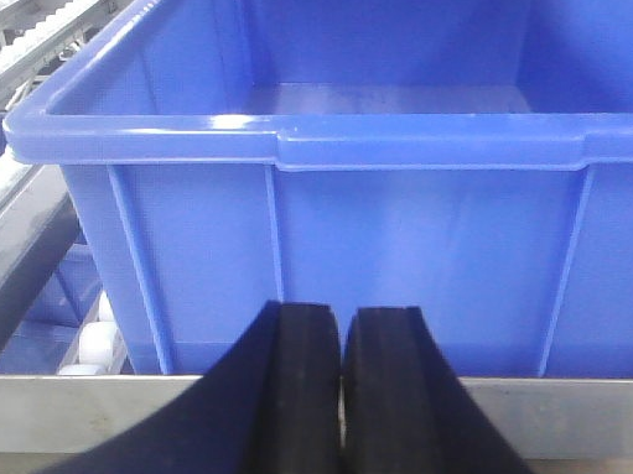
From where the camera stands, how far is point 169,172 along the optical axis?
0.265 metres

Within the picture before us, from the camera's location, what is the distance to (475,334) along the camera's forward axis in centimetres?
31.7

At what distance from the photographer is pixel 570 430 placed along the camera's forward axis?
33.9 centimetres

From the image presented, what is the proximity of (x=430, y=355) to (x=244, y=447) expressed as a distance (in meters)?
0.041

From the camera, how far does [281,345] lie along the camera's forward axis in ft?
0.346

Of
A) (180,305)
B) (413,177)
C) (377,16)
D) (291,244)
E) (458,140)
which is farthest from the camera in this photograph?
(377,16)

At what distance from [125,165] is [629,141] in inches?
8.07

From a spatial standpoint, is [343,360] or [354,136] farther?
[354,136]

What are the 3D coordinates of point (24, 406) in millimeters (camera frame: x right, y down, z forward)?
(-163, 94, 354)

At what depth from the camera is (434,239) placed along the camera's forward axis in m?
0.281

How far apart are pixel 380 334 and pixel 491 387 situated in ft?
0.785

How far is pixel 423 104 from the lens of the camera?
0.660 meters

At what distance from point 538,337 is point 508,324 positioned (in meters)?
0.017

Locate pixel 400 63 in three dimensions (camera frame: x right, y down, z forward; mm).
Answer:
(94, -194, 673)

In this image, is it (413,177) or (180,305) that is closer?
(413,177)

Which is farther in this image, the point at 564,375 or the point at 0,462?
the point at 0,462

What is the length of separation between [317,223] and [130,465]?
8.41 inches

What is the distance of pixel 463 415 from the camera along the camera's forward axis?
88 millimetres

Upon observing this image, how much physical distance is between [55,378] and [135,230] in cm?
11.5

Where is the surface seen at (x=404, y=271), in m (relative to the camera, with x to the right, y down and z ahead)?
(0.042, 0.017, 0.294)

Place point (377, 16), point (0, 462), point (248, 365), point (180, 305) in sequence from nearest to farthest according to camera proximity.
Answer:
point (248, 365) < point (180, 305) < point (0, 462) < point (377, 16)

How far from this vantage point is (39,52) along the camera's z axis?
0.899 m

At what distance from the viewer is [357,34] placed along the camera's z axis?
0.641 meters
